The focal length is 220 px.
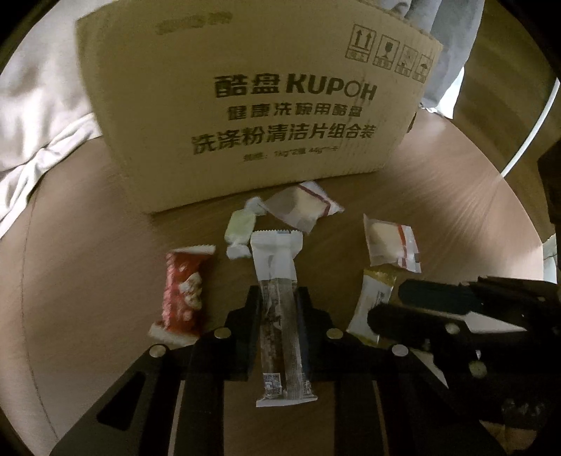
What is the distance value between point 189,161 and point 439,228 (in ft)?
0.770

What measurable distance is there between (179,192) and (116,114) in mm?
73

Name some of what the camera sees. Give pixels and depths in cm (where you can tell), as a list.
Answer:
- red packet (184, 291): 10.8 cm
- cardboard box (252, 105): 10.0 cm
- long clear-and-white snack bar (279, 316)
- pale green candy (238, 228): 14.3 cm
- round wooden table (456, 182): 23.3 cm

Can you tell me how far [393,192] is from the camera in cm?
19.3

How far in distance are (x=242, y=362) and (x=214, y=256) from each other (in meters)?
0.083

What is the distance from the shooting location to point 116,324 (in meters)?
0.105

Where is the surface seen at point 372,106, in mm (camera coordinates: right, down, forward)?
(66, -93, 120)

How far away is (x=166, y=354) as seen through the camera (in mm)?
64

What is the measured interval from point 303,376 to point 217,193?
0.437ft

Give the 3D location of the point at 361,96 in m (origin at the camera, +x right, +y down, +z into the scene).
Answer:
(0.055, -0.092, 0.111)

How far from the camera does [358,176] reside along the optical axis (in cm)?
19.5

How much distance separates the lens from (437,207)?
195 millimetres

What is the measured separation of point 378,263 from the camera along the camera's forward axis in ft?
0.467

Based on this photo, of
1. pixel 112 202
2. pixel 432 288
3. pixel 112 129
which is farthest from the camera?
pixel 112 202

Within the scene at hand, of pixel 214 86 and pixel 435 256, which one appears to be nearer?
pixel 214 86

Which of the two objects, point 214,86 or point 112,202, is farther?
point 112,202

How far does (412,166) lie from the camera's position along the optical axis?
0.226m

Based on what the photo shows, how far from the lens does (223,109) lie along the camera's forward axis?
96mm
